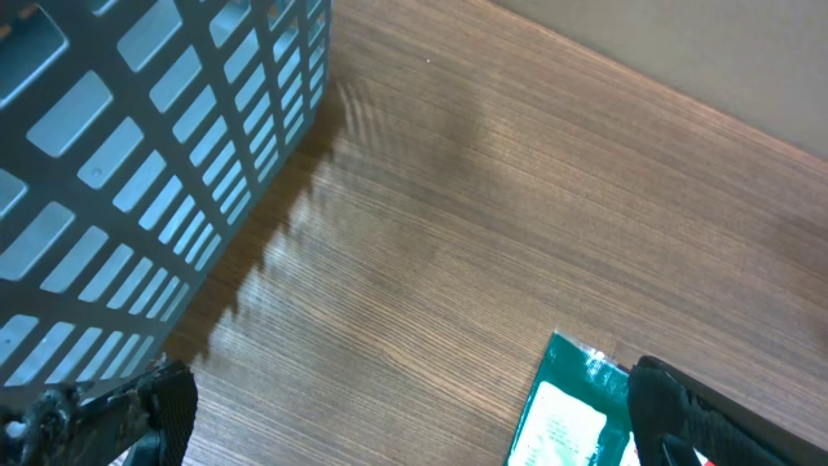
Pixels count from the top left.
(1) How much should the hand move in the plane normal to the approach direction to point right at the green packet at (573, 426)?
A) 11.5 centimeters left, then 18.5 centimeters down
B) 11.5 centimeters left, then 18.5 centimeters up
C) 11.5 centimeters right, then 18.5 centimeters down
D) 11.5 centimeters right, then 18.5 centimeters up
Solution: C
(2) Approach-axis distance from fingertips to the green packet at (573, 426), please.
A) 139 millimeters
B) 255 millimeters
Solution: A
